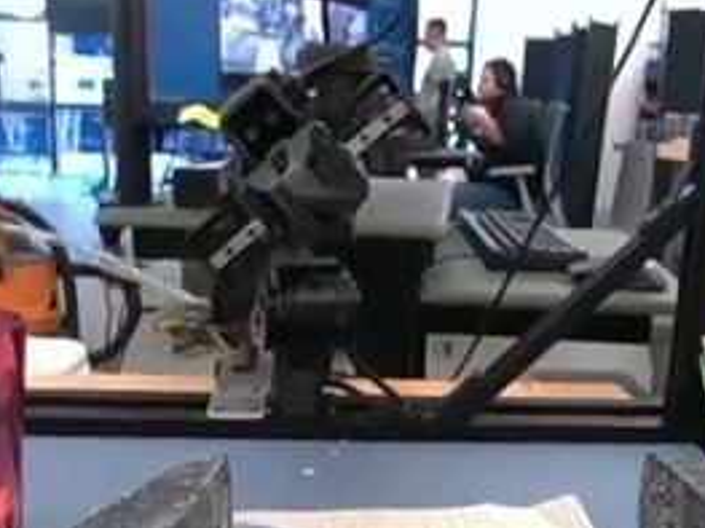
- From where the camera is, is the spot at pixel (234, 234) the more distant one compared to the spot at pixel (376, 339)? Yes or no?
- No
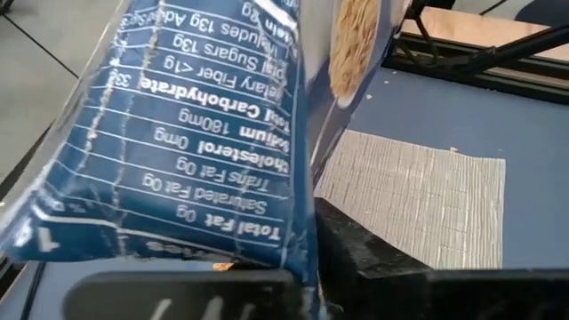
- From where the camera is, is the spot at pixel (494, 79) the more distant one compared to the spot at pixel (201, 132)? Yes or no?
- Yes
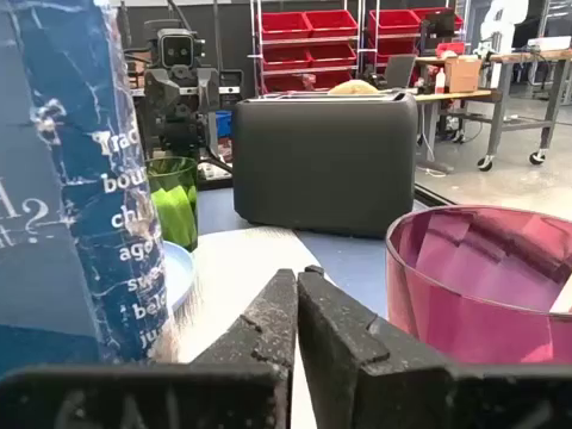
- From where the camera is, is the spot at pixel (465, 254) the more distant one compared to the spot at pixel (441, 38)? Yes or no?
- No
